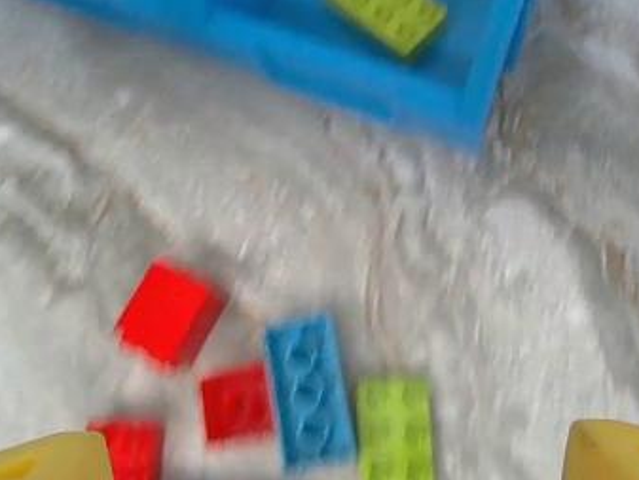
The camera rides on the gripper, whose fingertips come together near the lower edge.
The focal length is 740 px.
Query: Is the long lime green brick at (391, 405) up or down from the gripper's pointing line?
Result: down
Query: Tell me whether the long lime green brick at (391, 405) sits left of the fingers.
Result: no
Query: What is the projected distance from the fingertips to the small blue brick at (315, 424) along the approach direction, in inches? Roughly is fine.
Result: 7 inches
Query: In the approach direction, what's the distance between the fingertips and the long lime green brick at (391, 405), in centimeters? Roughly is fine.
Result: 19 centimeters
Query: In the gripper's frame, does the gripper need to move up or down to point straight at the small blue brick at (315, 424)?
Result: down
